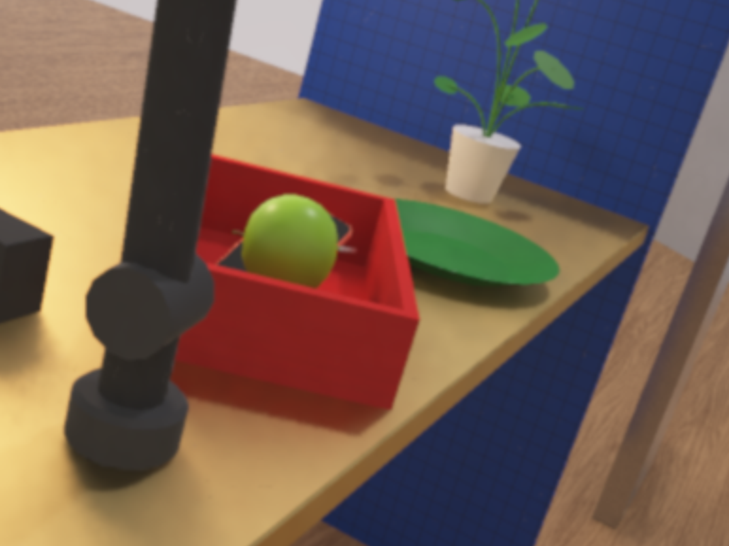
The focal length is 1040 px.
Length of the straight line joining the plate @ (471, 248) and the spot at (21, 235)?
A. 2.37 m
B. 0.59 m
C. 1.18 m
B
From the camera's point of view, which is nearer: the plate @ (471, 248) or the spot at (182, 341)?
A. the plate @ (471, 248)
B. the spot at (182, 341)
B
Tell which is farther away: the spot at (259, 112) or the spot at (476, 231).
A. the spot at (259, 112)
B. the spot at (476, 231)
A
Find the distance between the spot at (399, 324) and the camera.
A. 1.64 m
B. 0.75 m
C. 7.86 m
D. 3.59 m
B
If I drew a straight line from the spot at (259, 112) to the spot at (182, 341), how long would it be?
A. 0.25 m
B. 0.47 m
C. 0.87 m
C
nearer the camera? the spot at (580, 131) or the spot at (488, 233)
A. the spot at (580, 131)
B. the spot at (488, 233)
B
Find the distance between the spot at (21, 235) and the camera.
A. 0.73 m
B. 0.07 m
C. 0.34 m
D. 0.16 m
A
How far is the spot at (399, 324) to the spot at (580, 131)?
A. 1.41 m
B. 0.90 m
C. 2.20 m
B
